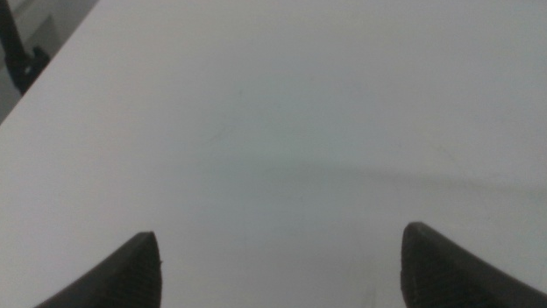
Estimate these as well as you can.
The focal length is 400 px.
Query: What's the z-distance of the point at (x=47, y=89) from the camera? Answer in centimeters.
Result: That's 36 cm.
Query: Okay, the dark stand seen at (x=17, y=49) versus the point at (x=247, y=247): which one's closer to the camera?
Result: It's the point at (x=247, y=247).
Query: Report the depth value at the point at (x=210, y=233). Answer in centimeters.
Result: The camera is 26 cm from the point at (x=210, y=233).
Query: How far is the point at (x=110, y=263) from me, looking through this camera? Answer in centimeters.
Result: Around 9 cm.
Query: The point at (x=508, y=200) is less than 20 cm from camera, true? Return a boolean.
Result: False
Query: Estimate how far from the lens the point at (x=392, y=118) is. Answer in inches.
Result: That's 14 in.
